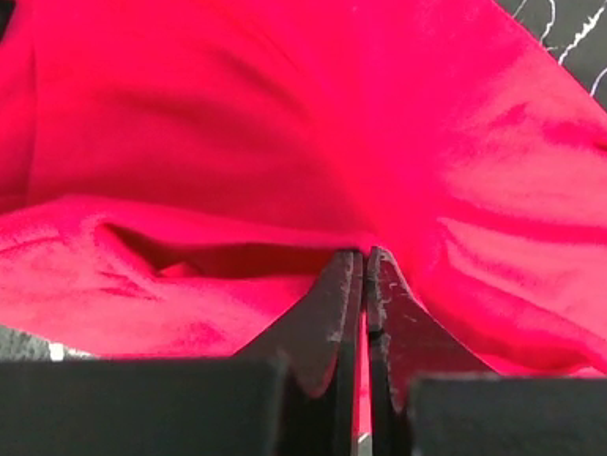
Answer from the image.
Q1. whats closer to the camera the surface at <264, 51> or the surface at <409, 355>
A1. That would be the surface at <409, 355>.

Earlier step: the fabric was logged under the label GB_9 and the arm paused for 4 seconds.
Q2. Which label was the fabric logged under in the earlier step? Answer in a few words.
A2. Label GB_9

Q3. I need to know which is nearer the camera, the cloth at <279, 84> or the surface at <539, 267>.
A3. The closer one is the cloth at <279, 84>.

Q4. Taking the surface at <169, 179> as the closer one, how much farther is the surface at <494, 319>?
A4. Roughly 8.3 cm farther from the camera.

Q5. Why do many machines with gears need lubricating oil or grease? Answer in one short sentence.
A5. It reduces friction and wear between the moving gear teeth.

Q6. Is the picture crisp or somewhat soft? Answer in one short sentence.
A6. The picture is somewhat soft, with little fine detail in the fabric.

Q7. Compute the depth of the surface at <516, 98> in camera coordinates.
A7. Around 27.7 cm.

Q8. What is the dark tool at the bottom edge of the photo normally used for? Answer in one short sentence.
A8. It is used for grasping and holding objects.

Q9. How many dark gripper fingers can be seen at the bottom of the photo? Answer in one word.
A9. Two

